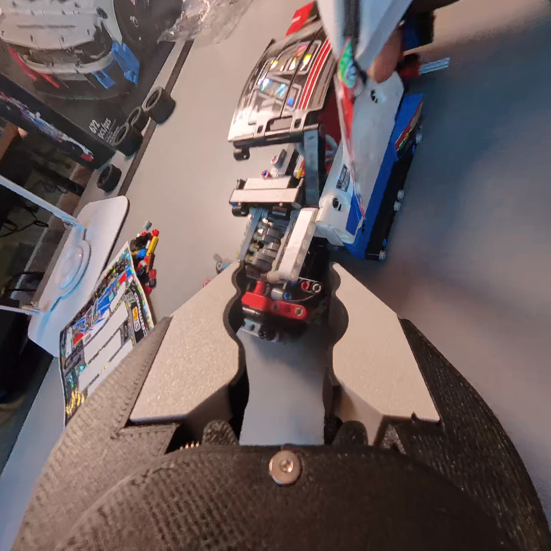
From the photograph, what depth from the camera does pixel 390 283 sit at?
146 mm

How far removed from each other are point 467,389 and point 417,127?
0.153 m

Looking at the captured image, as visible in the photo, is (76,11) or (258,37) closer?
(258,37)

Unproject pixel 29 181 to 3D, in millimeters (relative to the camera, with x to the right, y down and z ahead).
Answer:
(-1243, -466, 1407)

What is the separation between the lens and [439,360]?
7.4cm

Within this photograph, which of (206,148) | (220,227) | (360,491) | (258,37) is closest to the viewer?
(360,491)

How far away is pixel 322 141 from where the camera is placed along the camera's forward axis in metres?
0.121

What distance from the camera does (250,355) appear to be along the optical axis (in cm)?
18.1

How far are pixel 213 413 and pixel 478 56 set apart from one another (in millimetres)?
245

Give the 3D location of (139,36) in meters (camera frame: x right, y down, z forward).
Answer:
(-0.219, -0.386, 0.457)

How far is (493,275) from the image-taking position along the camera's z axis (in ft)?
0.397

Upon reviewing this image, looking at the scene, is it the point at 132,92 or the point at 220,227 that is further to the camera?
the point at 132,92

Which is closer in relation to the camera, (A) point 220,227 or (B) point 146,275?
(A) point 220,227

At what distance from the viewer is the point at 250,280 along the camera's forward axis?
0.152 metres

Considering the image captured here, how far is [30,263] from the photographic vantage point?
3.046 metres

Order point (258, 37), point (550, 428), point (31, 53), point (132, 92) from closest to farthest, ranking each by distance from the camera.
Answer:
point (550, 428) → point (258, 37) → point (31, 53) → point (132, 92)

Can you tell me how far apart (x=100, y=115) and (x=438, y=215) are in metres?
0.530

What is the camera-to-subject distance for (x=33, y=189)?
4.798ft

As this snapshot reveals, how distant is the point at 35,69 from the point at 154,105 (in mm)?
163

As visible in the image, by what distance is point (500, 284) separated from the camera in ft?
0.388

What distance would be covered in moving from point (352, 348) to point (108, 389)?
6.9 cm

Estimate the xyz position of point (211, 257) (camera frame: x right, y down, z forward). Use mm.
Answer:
(-58, -15, 242)

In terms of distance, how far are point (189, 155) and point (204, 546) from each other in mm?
355
